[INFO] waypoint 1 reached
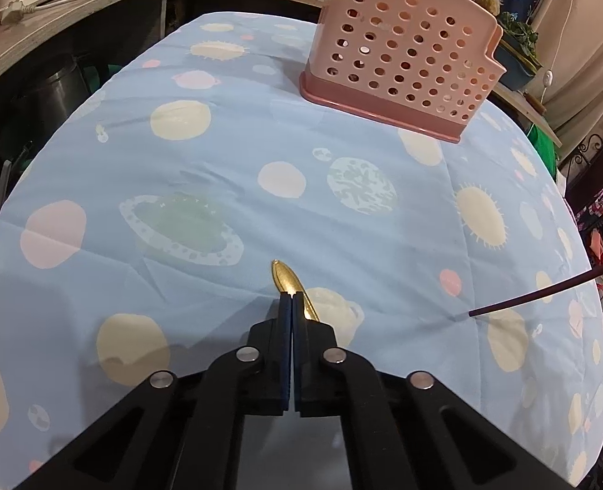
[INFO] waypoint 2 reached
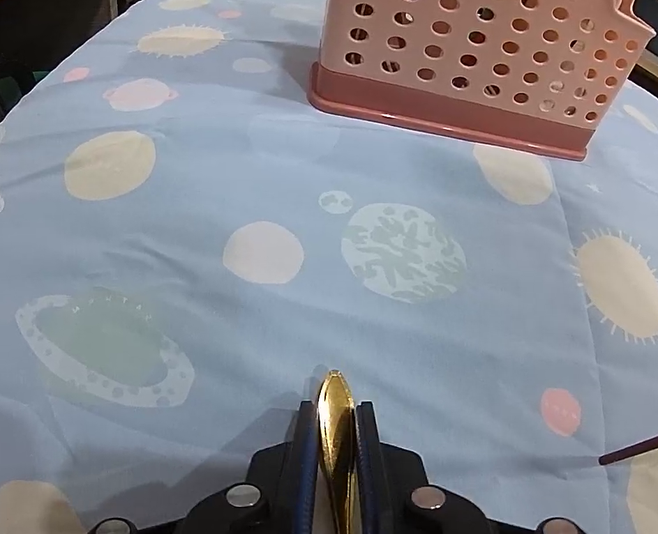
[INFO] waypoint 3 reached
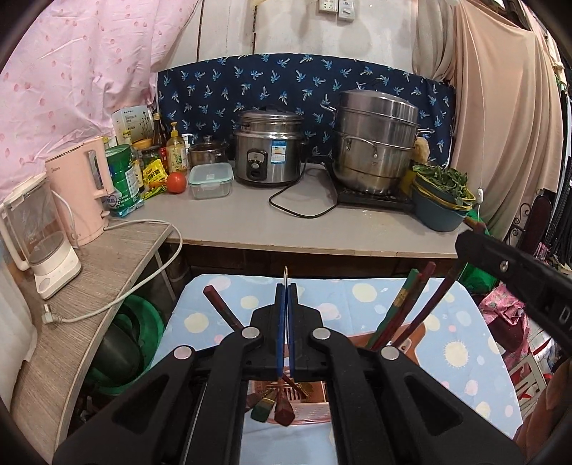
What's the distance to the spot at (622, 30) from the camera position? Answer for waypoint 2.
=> 17 centimetres
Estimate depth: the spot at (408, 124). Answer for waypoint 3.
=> 52 centimetres
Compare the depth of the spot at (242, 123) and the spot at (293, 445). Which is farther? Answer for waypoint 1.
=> the spot at (242, 123)
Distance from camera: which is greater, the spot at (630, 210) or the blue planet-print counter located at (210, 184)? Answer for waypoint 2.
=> the spot at (630, 210)
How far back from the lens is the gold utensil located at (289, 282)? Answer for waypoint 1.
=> 13 centimetres
